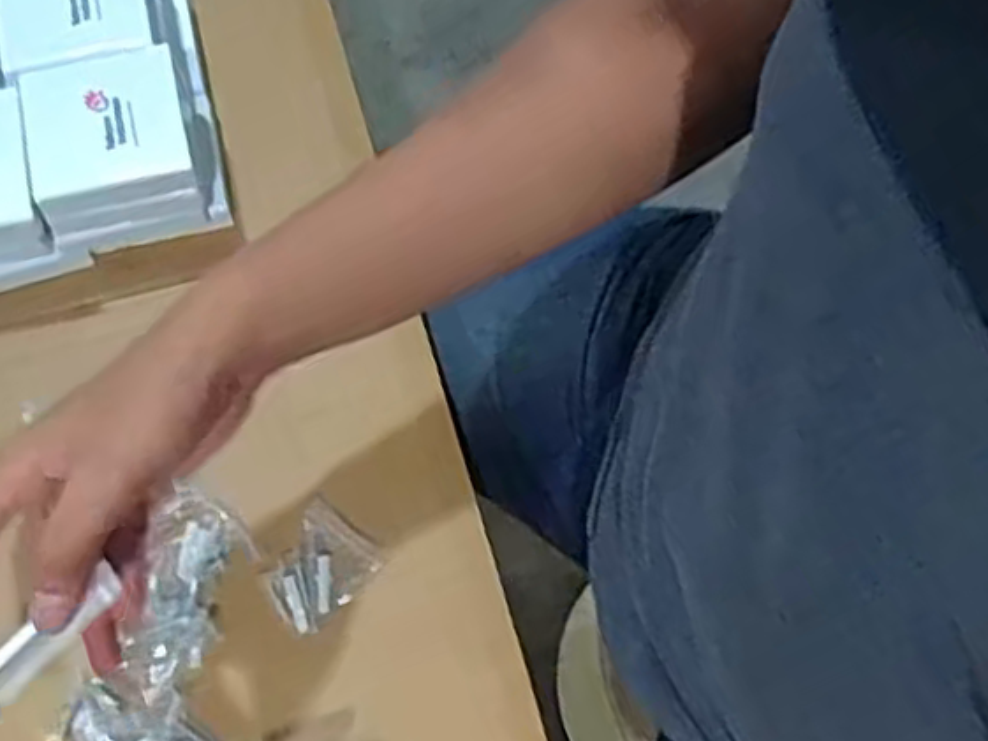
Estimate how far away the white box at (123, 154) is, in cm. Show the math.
Edge pixels: (94, 58), (129, 223)
Real size ≈ 9.5 cm
Apparent size = sqrt((129 - 94)^2 + (223 - 58)^2) = 169 px
Focal length ≈ 1080 px
Depth = focal length * real size / apparent size = 1080 * 9.5 / 169 = 60.7 cm
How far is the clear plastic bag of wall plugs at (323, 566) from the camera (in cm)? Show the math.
Edge pixels: (360, 530), (282, 619)
Real size ≈ 6.3 cm
Apparent size = sqrt((360 - 282)^2 + (619 - 530)^2) = 118 px
Depth = focal length * real size / apparent size = 1080 * 6.3 / 118 = 57.7 cm
